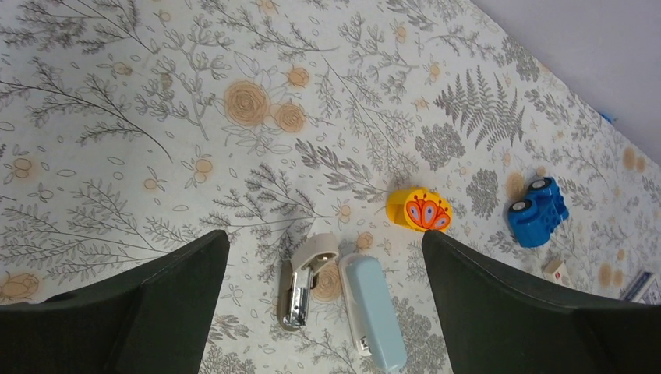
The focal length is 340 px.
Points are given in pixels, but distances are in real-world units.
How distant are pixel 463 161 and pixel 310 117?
200 millimetres

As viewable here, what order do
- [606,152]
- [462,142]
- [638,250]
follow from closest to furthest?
[462,142] → [606,152] → [638,250]

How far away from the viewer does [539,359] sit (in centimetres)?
6.8

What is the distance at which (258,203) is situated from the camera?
0.298 metres

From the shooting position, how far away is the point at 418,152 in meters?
0.373

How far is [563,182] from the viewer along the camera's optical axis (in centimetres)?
48.7

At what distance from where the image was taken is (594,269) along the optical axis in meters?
0.525

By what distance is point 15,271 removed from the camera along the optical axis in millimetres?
228

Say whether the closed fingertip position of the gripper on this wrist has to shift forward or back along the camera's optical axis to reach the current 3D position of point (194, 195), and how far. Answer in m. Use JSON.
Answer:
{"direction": "forward", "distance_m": 0.126}

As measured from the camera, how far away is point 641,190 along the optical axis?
1.914ft

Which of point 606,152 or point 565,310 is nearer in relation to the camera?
point 565,310

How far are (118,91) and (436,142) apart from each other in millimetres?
312

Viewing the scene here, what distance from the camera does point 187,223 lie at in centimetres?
27.3

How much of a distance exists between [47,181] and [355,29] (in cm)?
29.2

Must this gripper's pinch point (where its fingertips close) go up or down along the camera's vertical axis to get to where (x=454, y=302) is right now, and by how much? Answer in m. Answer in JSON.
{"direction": "down", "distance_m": 0.019}

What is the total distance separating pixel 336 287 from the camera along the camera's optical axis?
0.332m

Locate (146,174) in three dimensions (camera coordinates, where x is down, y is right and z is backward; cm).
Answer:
(-1.2, -14.5, -26.0)

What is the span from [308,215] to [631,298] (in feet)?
1.959

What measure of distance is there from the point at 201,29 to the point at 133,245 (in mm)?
182

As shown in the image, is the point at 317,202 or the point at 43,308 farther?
the point at 317,202

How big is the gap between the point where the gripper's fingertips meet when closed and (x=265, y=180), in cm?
16.4

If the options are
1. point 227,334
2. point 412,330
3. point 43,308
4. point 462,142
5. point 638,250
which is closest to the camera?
point 43,308

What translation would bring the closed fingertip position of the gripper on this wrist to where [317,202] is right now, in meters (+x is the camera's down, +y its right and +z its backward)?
(-0.008, -0.012, -0.172)

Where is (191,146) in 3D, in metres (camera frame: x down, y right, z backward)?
(-0.036, -0.115, -0.274)

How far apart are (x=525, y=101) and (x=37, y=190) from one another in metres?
0.530

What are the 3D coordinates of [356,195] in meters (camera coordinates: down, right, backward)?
(0.005, 0.025, -0.340)
